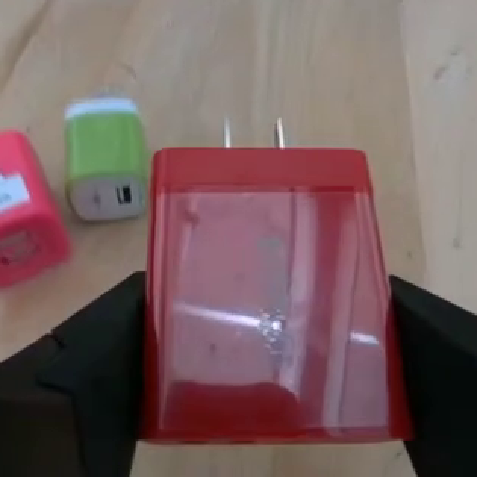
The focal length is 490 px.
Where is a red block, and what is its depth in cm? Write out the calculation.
Position in the image: (265, 296)
Opposite edges: (277, 147), (277, 442)
Size in the image = 442 - 147 = 295 px
Physical size: about 5.2 cm
Distance from the camera = focal length * physical size / size in the image = 490 * 5.2 / 295 = 8.6 cm
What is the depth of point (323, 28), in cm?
26.2
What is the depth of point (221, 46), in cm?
25.5
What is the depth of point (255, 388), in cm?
7.6
